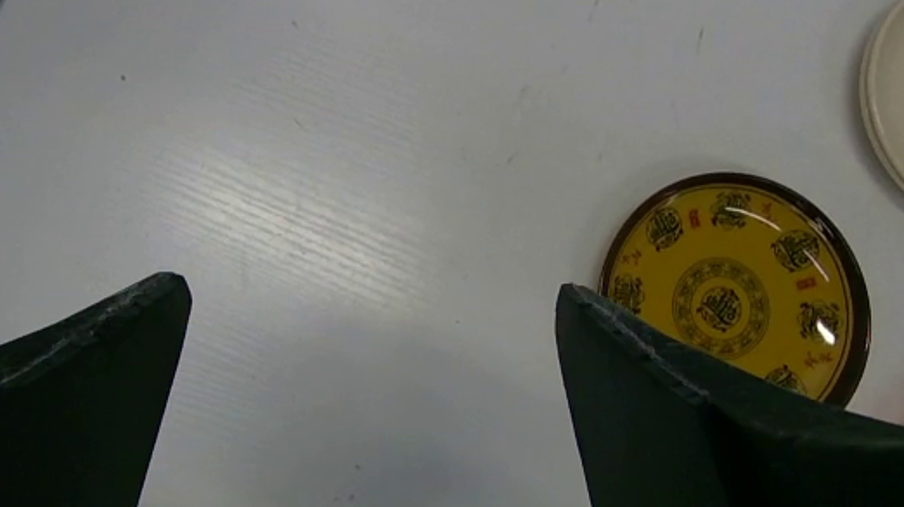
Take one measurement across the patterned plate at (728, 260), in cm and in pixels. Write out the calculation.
Actual size ≈ 13.9 cm
Edges: (631, 216), (868, 327)
Size in the image = √((868 - 631)² + (327 - 216)²) = 262 px
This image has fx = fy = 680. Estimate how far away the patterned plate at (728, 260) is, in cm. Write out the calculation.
Distance from the camera = focal length × actual size / size in the image = 680 × 13.9 / 262 = 36.1 cm
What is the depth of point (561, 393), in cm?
35.7
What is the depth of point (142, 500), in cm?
33.6
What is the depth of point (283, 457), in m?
0.343
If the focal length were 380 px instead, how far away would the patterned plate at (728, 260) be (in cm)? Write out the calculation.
Distance from the camera = focal length × actual size / size in the image = 380 × 13.9 / 262 = 20.2 cm
